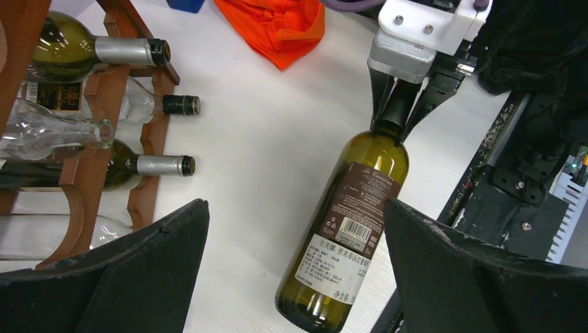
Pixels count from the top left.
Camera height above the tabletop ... 404 millimeters
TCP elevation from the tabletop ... 258 millimeters
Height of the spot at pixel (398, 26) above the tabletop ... 250 millimeters
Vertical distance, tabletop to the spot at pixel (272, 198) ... 0 millimeters
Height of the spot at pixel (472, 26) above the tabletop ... 264 millimeters
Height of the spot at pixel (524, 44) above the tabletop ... 58 millimeters
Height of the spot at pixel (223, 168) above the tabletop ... 0 millimeters
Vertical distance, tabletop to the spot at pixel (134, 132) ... 37 millimeters
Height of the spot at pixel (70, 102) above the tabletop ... 78 millimeters
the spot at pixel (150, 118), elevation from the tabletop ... 36 millimeters
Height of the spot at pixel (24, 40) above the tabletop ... 233 millimeters
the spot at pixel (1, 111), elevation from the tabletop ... 231 millimeters
